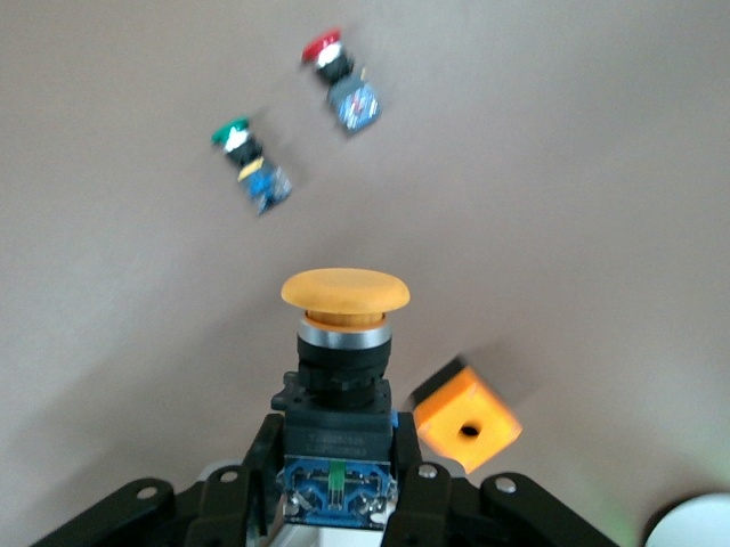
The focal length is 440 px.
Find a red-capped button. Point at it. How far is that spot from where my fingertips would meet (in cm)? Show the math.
Where the fingertips would meet: at (338, 435), depth ≈ 16.4 cm
Red-capped button: at (331, 37), depth ≈ 36.0 cm
Ahead = object depth - fingertip depth = 36.0 - 16.4 = 19.6 cm
Right of the fingertips ≈ -1.9 cm
Down from the fingertips ≈ -25.6 cm
Straight-line distance = √(ahead² + right² + down²) = √(19.6² + (-1.9)² + (-25.6)²) = 32.3 cm
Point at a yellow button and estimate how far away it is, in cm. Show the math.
Location: (464, 422)
Edges: (437, 390), (491, 456)
Size in pixels = √((491 - 437)² + (456 - 390)²) = 85 px
True size ≈ 8.5 cm
Distance from the camera = focal length × true size / size in pixels = 440 × 8.5 / 85 = 44.0 cm
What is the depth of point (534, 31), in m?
0.386
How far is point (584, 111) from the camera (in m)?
0.406
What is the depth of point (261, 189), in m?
0.385
